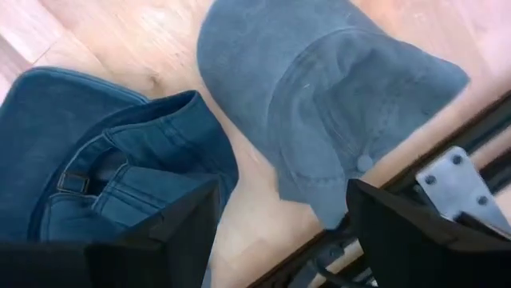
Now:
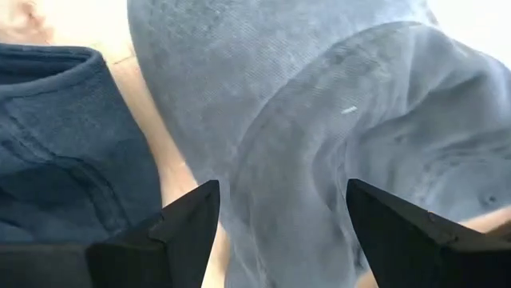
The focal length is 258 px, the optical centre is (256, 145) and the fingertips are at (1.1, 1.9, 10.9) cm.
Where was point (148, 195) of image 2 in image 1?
[225, 155]
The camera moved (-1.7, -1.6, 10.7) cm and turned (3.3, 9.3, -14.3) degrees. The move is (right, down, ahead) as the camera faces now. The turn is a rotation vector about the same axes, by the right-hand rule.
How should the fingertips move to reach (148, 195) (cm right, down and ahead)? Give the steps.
Match in image 1: (225, 155)
Lens distortion: small
Corrected for the turn = (225, 155) rotated by (-3.3, -9.3, 14.3) degrees = (178, 157)
Shift in y = 157 - 195 = -38 px
Pixels from centre = 157 - 145 = 12 px
Depth = (focal length * move down - pixels from centre * move ahead) / shift = (258 * (-1.6) - 12 * 10.7) / (-38) = (-412.8 - 128.4) / (-38) = -541.2 / (-38) = 14.2 cm
Right of the camera = (x - centre x) * depth / focal length = (148 - 256) * 14.2 / 258 = -5.9 cm
Down from the camera = (y - centre y) * depth / focal length = (195 - 145) * 14.2 / 258 = 2.8 cm
Offset = (right, down, depth) - fingertips = (-5.9, 2.8, 14.2) - (1.1, 1.9, 10.9) = (-7.0, 0.9, 3.3) cm
Between the fingers? no
